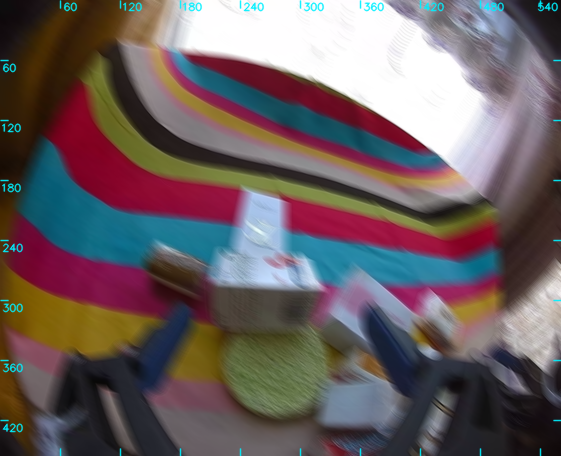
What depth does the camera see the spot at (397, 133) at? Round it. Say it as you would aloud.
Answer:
Fifty-one centimetres.
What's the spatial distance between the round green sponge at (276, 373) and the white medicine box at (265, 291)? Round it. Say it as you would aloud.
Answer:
Six centimetres.
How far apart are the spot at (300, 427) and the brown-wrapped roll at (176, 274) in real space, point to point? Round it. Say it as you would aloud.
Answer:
Fourteen centimetres.
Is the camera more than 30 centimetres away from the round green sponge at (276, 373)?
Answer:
No.
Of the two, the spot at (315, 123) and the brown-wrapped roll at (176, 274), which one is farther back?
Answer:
The spot at (315, 123).
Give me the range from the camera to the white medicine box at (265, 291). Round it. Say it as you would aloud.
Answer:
Twelve centimetres.
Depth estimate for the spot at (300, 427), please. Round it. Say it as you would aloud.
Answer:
Eleven centimetres.
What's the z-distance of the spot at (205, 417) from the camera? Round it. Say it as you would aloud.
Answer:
Ten centimetres.
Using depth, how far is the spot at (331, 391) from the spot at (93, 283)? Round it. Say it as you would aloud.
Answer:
Twenty centimetres.
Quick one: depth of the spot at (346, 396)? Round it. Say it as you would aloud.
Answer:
Eleven centimetres.
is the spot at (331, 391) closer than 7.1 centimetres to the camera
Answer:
No.
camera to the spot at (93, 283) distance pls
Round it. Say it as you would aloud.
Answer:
Thirteen centimetres.
